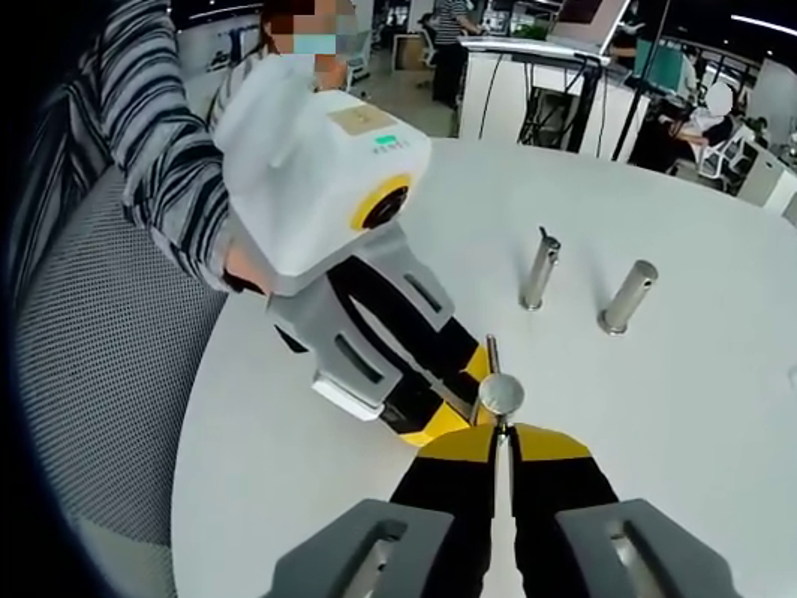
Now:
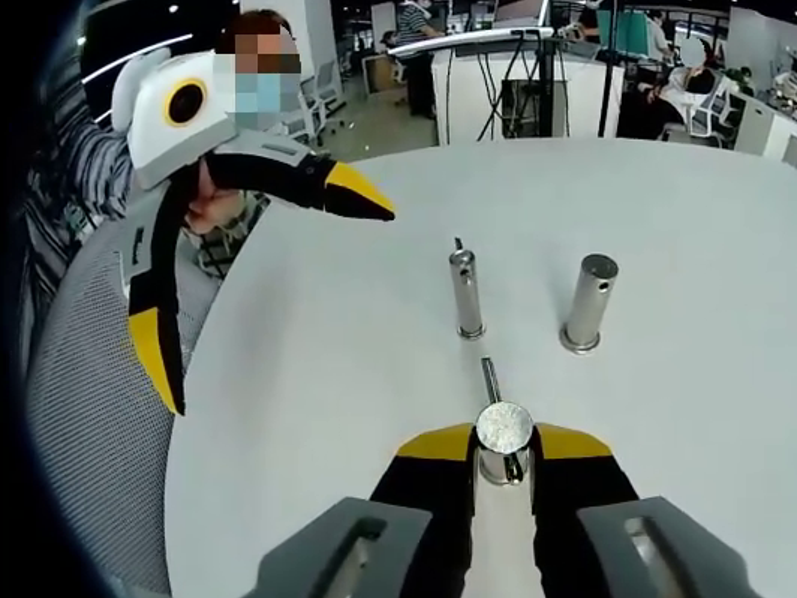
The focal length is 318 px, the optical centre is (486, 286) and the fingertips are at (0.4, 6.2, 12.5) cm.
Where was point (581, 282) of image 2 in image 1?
[629, 278]
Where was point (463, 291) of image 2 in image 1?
[541, 270]
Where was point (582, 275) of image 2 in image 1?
[631, 273]
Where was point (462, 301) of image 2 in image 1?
[536, 277]
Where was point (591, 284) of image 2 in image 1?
[638, 280]
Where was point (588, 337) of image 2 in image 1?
[619, 323]
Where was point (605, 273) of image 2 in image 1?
[649, 275]
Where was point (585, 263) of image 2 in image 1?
[636, 265]
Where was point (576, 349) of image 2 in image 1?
[609, 331]
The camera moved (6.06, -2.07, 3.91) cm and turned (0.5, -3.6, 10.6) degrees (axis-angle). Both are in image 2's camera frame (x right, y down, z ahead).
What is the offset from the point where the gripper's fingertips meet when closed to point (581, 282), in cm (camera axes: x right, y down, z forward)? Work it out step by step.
Same point in image 1: (629, 278)
Lens distortion: too large to triangulate
Estimated depth ~ 16.1 cm
Right of the camera = (x - centre x) * depth / focal length = (581 - 486) * 16.1 / 318 = 4.8 cm
Down from the camera = (y - centre y) * depth / focal length = (282 - 286) * 16.1 / 318 = -0.2 cm
From the fingertips = (right, down, depth) - fingertips = (4.8, -0.2, 16.1) - (0.4, 6.2, 12.5) = (4.4, -6.4, 3.6) cm
Between the fingers? no
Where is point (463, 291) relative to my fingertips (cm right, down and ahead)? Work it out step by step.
Same point in image 1: (541, 270)
Lens distortion: small
With the camera's turn undone = (541, 270) rotated by (-0.5, 3.6, -10.6) degrees = (558, 261)
Parallax in x = 558 - 463 = 95 px
Pixels from centre = 558 - 486 = 72 px
Depth = (focal length * move right - pixels from centre * move ahead) / parallax = (318 * 6.06 - 72 * 3.91) / 95 = (1927.08 - 281.52) / 95 = 1645.56 / 95 = 17.3 cm
Right of the camera = (x - centre x) * depth / focal length = (463 - 486) * 17.3 / 318 = -1.3 cm
Down from the camera = (y - centre y) * depth / focal length = (291 - 286) * 17.3 / 318 = 0.3 cm
From the fingertips = (right, down, depth) - fingertips = (-1.3, 0.3, 17.3) - (0.4, 6.2, 12.5) = (-1.7, -5.9, 4.8) cm
Between the fingers? no
